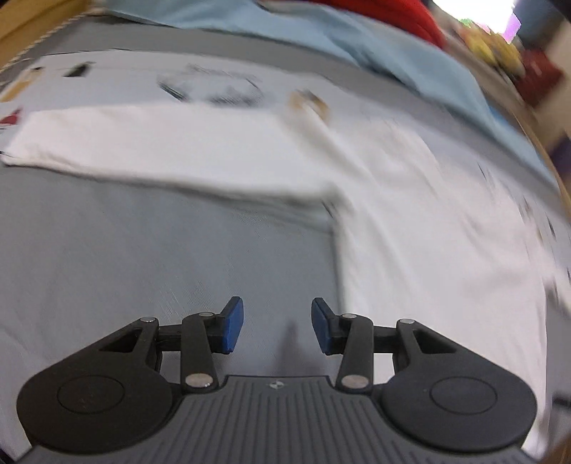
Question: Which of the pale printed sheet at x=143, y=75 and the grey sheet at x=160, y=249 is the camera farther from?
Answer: Between the pale printed sheet at x=143, y=75 and the grey sheet at x=160, y=249, the one lying at greater depth is the pale printed sheet.

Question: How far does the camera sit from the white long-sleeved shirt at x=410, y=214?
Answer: Along the camera's viewing axis, the white long-sleeved shirt at x=410, y=214 is 12.2 inches out.

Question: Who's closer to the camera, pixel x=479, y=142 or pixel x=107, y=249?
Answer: Between pixel x=479, y=142 and pixel x=107, y=249, the one that comes first in depth is pixel x=107, y=249.

